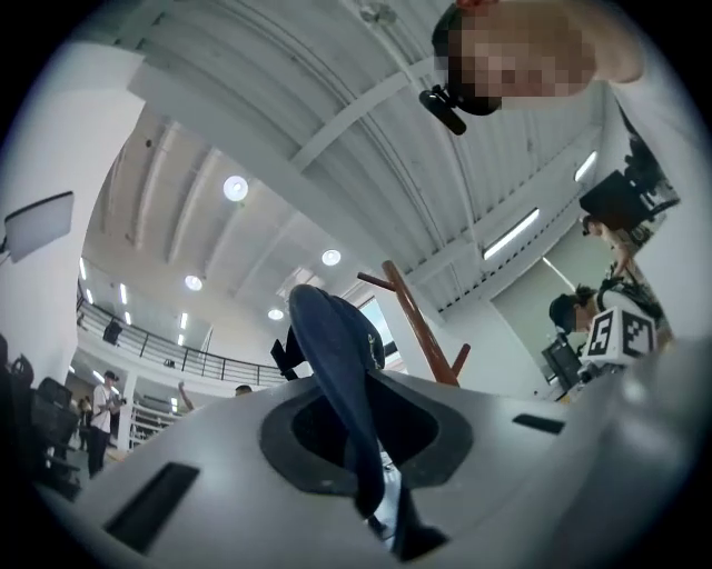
Can you tell how far the spot at 463,317 is from the camera in m? A rough figure will do.
=> 3.5 m.
Of the spot at 210,370 and the spot at 401,141, which one is farther from the camera?
=> The spot at 210,370.
quick q: the spot at 215,307 farther from cam than the spot at 472,283? Answer yes or no.
=> Yes.
Looking at this photo, what's the depth of the spot at 339,213 in m? A rough figure will do.
=> 1.3 m.
Please give distance of the spot at 210,370 from the spot at 401,141. Report lengths in m. A rough figure will do.
=> 7.0 m.
If you stretched a string from the spot at 215,307 straight to the spot at 257,267, how long would it be in m? A rough figure will do.
=> 2.5 m.
